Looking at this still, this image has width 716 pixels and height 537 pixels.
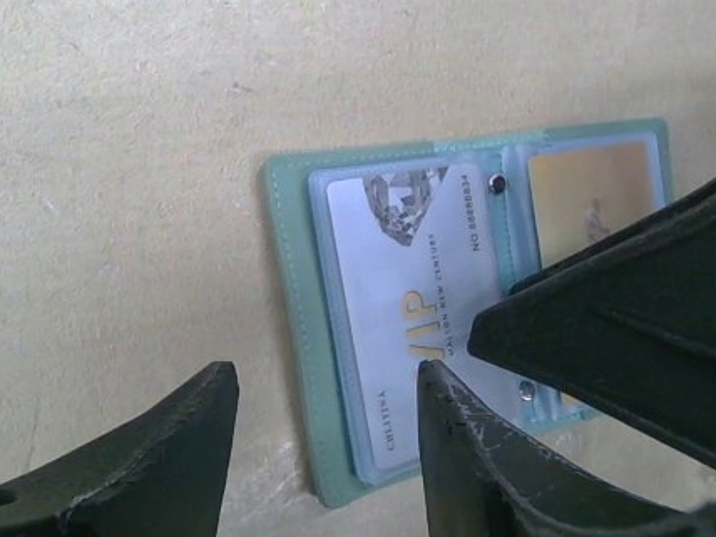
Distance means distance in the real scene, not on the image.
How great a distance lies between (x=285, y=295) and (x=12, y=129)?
8.4 cm

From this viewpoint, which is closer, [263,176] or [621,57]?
[263,176]

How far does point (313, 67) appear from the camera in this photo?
196mm

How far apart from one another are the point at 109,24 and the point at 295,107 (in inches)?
2.17

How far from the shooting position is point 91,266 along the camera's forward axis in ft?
0.560

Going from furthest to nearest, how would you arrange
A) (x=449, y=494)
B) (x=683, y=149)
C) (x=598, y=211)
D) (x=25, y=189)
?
(x=683, y=149), (x=598, y=211), (x=25, y=189), (x=449, y=494)

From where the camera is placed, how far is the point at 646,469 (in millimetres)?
246

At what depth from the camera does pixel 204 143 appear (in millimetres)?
183

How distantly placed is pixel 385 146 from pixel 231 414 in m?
0.104

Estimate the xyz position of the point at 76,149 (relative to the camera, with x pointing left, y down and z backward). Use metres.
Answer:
(0.074, -0.031, -0.170)

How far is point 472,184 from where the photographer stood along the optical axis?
212 millimetres

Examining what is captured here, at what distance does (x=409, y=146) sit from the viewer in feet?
0.685

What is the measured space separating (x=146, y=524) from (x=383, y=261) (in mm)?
125

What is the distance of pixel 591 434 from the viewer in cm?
23.6

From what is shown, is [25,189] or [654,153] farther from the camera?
[654,153]

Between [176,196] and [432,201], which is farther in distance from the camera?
[432,201]

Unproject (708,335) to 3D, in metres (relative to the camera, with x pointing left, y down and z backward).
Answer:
(-0.080, 0.015, -0.147)

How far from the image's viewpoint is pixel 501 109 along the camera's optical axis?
0.731 ft

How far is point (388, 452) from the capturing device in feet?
0.653

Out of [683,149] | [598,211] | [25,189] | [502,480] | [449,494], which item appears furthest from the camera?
[683,149]

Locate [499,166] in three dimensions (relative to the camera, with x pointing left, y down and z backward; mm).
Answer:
(-47, -34, -217)

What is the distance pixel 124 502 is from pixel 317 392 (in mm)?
120
